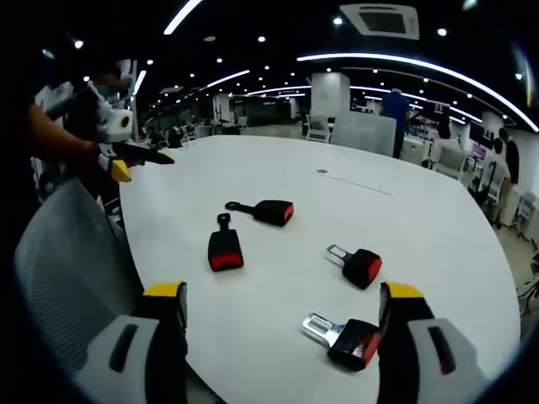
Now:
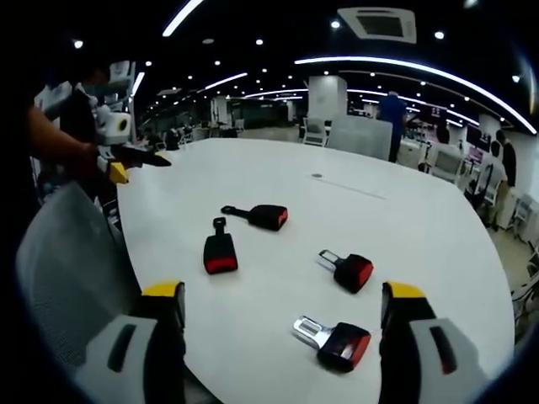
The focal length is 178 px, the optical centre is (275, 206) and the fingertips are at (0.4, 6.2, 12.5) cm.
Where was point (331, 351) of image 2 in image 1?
[342, 349]
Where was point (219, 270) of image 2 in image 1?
[224, 267]
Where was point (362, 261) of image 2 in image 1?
[371, 256]
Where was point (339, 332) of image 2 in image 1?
[350, 330]
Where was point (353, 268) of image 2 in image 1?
[362, 264]
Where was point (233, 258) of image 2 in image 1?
[239, 255]
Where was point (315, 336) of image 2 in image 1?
[325, 334]
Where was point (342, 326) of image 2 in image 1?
[353, 322]
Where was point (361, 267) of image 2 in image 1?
[370, 262]
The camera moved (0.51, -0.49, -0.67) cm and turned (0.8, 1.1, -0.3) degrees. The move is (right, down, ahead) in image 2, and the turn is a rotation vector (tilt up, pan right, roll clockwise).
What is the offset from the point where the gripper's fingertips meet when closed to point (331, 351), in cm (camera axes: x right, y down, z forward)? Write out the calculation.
Same point in image 1: (342, 349)
Lens distortion: too large to triangulate
Estimated depth ≈ 12.1 cm
Right of the camera ≈ 5.3 cm
Down from the camera ≈ 13.8 cm
Offset = (right, down, depth) - fingertips = (5.3, 13.8, 12.1) - (0.4, 6.2, 12.5) = (4.9, 7.6, -0.4) cm
Between the fingers? no
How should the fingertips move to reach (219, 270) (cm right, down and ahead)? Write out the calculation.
Same point in image 1: (224, 267)
Lens distortion: small
Without the rotation = (224, 267) rotated by (-0.8, -1.1, 0.3) degrees = (220, 270)
Disparity in x = 220 - 219 = 1 px, too small to triangulate
Estimated depth ≈ 24.0 cm
Right of the camera ≈ -8.2 cm
Down from the camera ≈ 9.4 cm
Offset = (right, down, depth) - fingertips = (-8.2, 9.4, 24.0) - (0.4, 6.2, 12.5) = (-8.6, 3.2, 11.5) cm
Between the fingers? no
